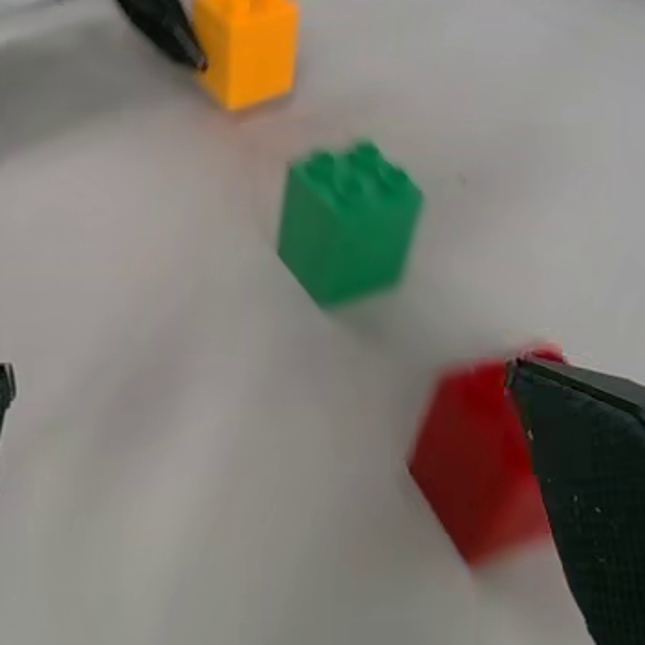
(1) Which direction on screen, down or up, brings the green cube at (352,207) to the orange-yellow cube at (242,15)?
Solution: Up
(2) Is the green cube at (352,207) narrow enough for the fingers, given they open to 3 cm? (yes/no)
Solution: No
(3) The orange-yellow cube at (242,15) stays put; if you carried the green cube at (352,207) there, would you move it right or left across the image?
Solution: Left
